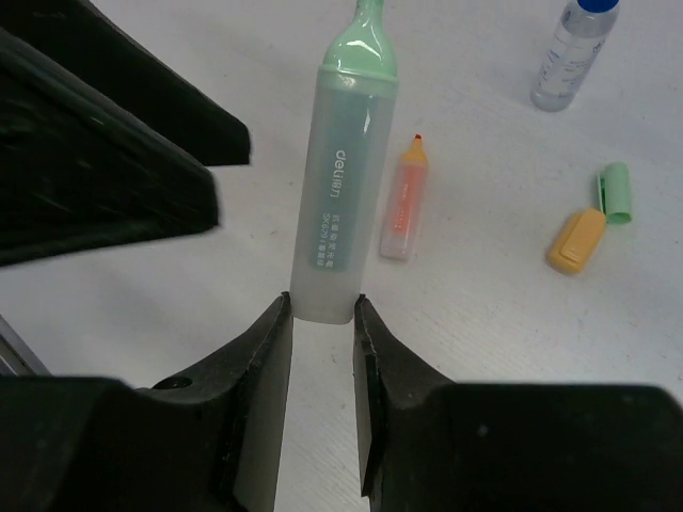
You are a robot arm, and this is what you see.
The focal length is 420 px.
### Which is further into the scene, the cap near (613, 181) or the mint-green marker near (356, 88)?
the cap

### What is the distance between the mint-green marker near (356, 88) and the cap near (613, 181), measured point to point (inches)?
about 9.9 inches

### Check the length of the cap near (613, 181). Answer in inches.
about 1.7 inches

